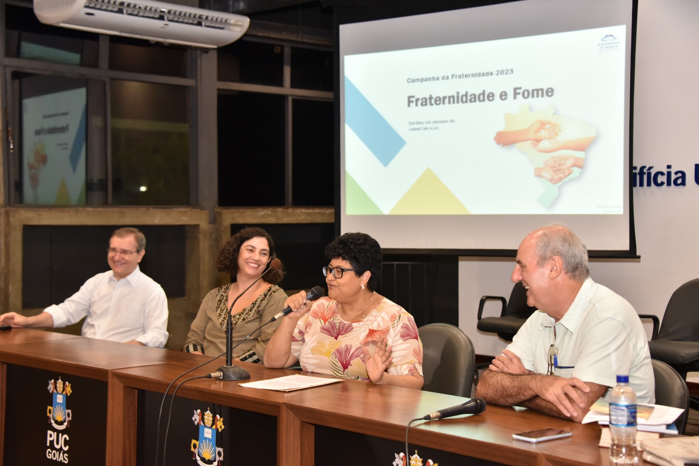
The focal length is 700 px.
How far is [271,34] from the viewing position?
6602 mm

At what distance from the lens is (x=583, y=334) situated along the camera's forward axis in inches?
87.8

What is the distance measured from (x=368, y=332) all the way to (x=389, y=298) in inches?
140

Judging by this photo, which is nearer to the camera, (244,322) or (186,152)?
(244,322)

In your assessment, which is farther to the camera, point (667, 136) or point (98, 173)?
point (98, 173)

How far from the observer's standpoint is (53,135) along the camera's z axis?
5.72 meters

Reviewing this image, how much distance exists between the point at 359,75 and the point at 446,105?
2.51 ft

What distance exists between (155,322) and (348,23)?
8.98 ft

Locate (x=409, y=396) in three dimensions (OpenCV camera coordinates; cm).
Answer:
(19, 52, 222)

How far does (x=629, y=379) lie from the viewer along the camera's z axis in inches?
84.4

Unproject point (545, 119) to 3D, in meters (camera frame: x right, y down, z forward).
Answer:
(1.30, -0.75, 4.66)

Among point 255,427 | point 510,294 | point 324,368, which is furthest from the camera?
point 510,294

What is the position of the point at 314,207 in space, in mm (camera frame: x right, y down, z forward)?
(-355, -254, 7102)

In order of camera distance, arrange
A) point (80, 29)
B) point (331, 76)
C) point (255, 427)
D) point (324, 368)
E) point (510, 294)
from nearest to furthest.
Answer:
point (255, 427) < point (324, 368) < point (80, 29) < point (510, 294) < point (331, 76)

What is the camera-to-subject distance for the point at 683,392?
2.14 metres

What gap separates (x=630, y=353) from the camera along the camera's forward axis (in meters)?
2.13

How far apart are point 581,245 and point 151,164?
4805mm

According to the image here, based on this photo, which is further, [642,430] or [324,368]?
[324,368]

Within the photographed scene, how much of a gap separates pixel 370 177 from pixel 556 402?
11.3 ft

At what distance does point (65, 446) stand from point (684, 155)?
14.3ft

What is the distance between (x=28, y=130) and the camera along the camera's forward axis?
219 inches

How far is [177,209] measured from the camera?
6.27m

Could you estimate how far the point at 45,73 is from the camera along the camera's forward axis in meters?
5.55
